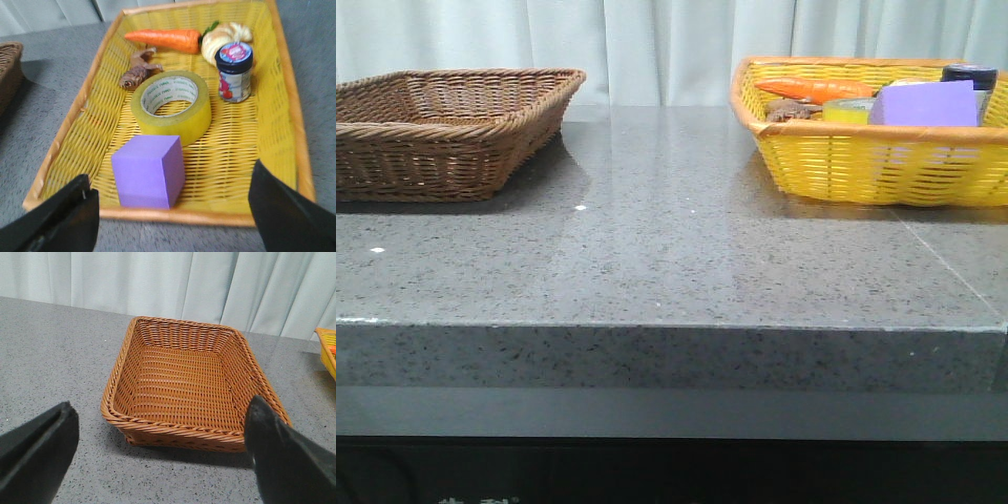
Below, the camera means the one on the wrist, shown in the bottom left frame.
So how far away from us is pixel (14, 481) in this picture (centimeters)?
The depth of pixel (14, 481) is 6.4 centimeters.

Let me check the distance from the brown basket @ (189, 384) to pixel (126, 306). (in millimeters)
Pixel (126, 306) lies at a distance from the brown basket @ (189, 384) of about 374 millimeters.

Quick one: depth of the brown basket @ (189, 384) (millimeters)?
From where the picture was taken, the brown basket @ (189, 384) is about 473 millimeters away.

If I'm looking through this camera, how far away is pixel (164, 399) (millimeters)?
The depth of pixel (164, 399) is 424 millimeters.

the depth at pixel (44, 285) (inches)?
From the lens, pixel (44, 285) is about 27.9 inches away.

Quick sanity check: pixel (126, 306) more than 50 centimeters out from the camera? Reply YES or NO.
YES

